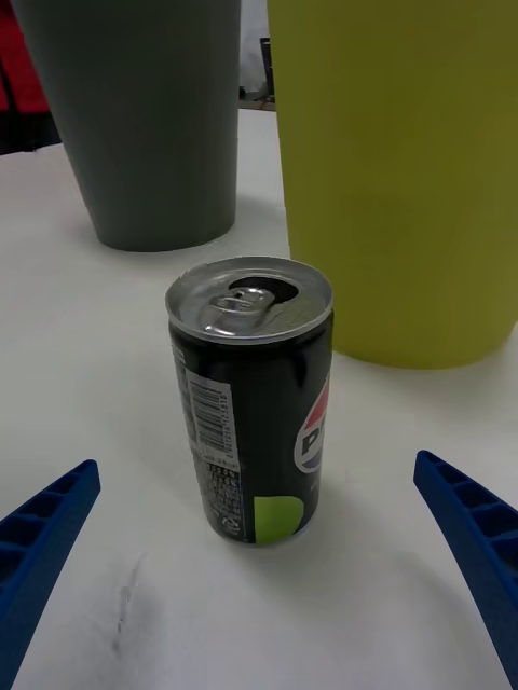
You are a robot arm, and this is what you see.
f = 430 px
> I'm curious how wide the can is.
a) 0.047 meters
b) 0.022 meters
a) 0.047 meters
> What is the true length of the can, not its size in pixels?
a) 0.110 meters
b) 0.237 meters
a) 0.110 meters
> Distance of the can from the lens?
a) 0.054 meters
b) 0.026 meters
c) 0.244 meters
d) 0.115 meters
d) 0.115 meters
